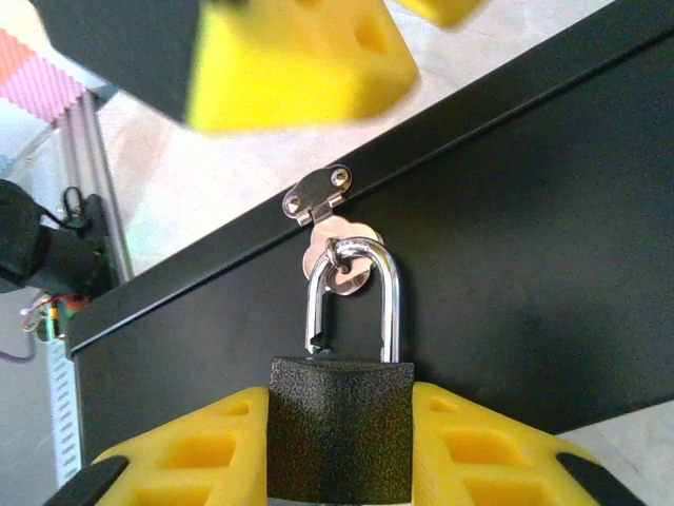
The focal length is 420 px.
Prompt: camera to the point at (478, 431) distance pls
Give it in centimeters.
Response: Roughly 7.0 cm.

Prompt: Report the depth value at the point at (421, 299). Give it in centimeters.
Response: Maybe 9.9 cm.

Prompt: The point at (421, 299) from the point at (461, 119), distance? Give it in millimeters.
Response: I get 46 mm.

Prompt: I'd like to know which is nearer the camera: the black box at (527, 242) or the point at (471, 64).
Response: That would be the black box at (527, 242).

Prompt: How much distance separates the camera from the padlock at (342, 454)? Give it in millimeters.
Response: The padlock at (342, 454) sits about 78 mm away.

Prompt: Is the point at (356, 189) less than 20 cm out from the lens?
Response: yes

